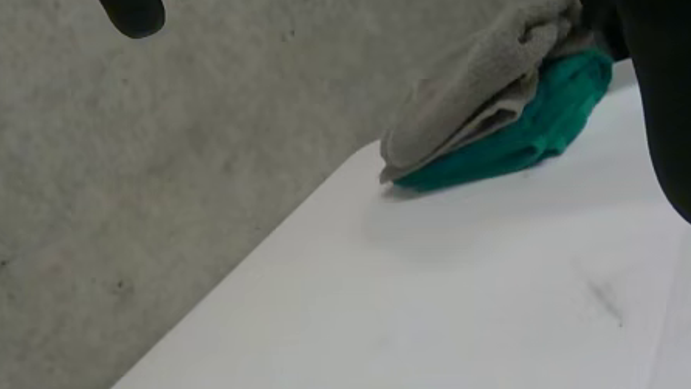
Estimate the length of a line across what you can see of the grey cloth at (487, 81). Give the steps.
Actual size: about 23.0 cm
Edges: (383, 155), (578, 18)
Apparent size = sqrt((578 - 383)^2 + (155 - 18)^2) = 238 px
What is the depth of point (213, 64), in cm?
81.0
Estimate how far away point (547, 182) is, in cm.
52.2
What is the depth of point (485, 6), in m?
1.380
